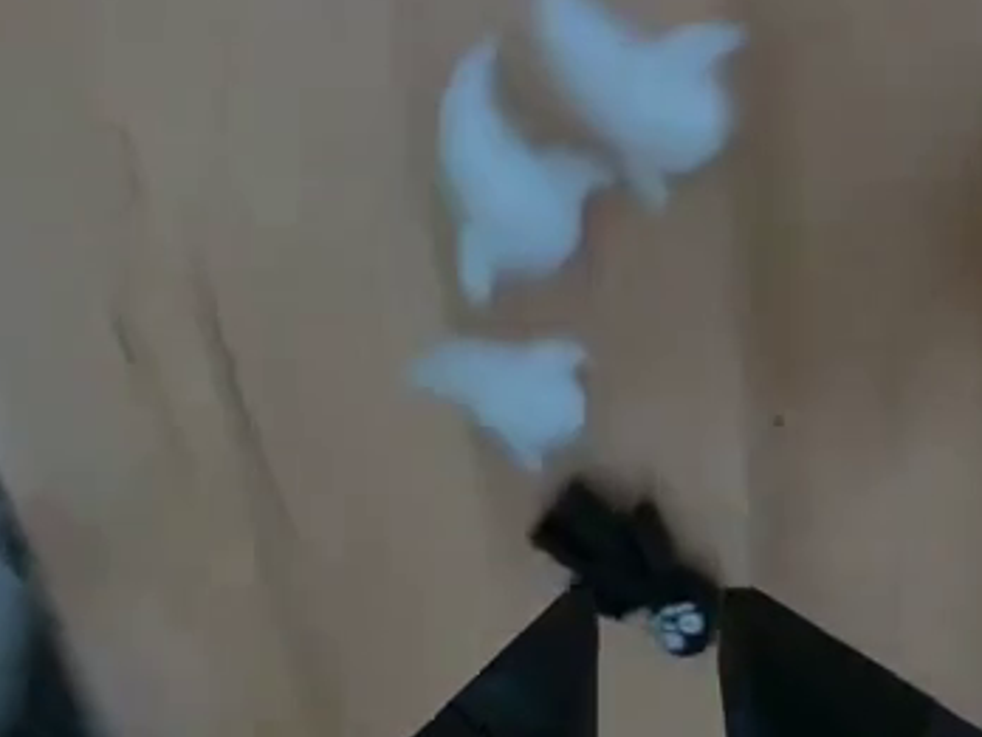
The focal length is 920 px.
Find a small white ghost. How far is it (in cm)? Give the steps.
Pixel: (641, 88)
Opposite edges: (546, 58), (732, 132)
Span in pixels = sqrt((732 - 546)^2 + (132 - 58)^2) = 200 px
Actual span ≈ 2.7 cm
Depth = focal length * actual span / span in pixels = 920 * 2.7 / 200 = 12.4 cm
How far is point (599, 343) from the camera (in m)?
0.14
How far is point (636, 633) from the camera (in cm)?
15.7
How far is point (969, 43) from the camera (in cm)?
11.0
